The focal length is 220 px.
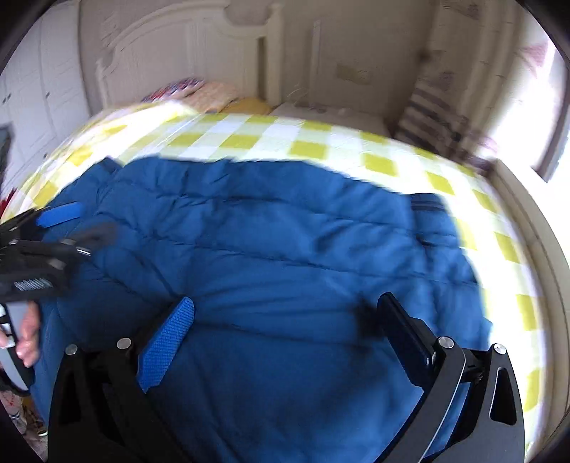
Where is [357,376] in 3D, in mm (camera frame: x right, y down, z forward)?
(32, 65, 82)

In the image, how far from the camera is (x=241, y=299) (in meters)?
0.109

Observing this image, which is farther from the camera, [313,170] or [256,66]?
[256,66]

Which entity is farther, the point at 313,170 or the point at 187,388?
the point at 313,170

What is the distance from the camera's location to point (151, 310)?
99 millimetres

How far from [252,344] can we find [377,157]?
32.3 centimetres

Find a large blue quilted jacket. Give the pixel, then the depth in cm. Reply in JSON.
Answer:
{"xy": [267, 249], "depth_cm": 12.9}

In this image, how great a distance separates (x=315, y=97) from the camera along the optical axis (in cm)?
89.9

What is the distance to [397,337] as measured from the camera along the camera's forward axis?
0.267 ft

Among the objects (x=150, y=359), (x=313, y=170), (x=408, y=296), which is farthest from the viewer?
(x=313, y=170)

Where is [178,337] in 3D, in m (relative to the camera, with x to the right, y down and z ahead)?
(-0.050, 0.047, 0.084)

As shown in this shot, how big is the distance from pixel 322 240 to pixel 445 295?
9.0cm

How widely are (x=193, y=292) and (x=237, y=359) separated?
0.044 metres

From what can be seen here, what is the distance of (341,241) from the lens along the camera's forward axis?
0.133m

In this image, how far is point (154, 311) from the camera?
9.8 cm

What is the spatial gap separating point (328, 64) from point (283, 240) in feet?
3.360

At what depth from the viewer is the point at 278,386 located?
0.079 metres

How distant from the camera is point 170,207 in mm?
152

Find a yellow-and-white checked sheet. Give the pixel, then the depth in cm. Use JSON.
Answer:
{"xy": [321, 142], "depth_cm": 33.5}
